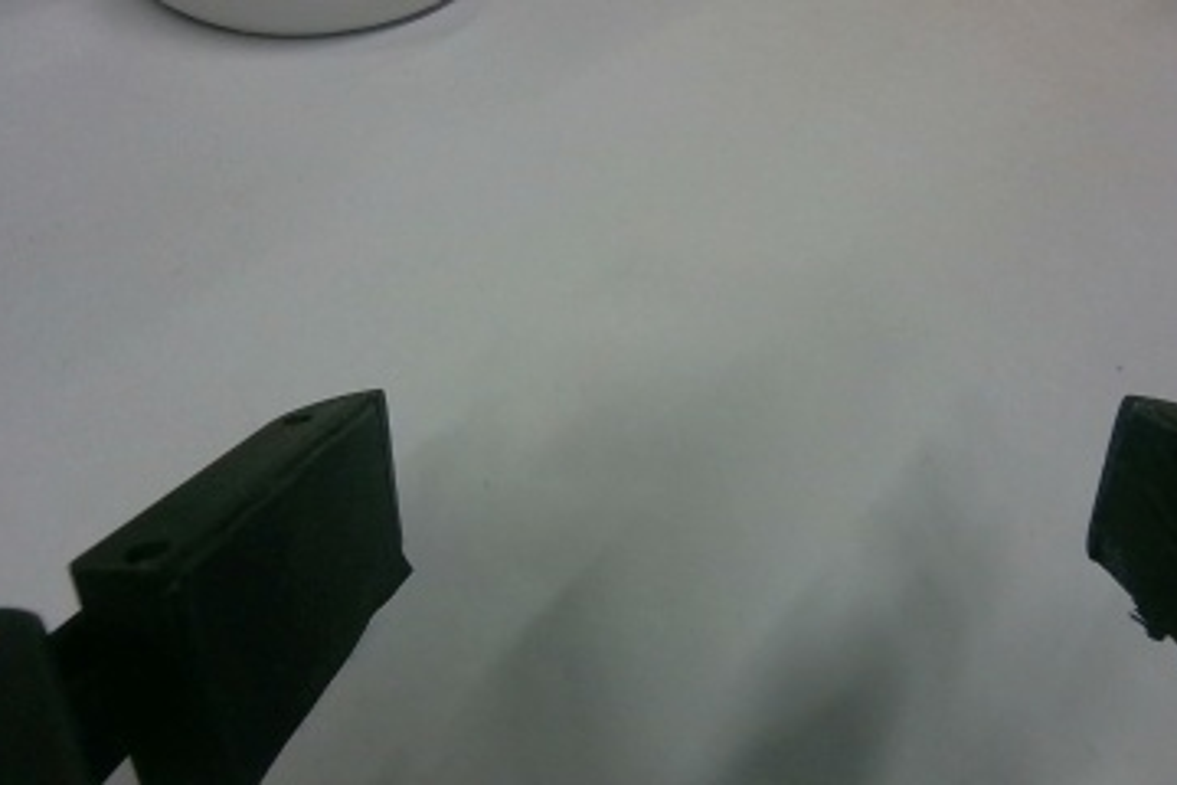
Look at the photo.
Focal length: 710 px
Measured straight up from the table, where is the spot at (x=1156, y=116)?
It's 0.0 inches up.

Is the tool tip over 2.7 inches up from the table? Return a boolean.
False.

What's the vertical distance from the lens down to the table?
The camera is at 5.1 inches.

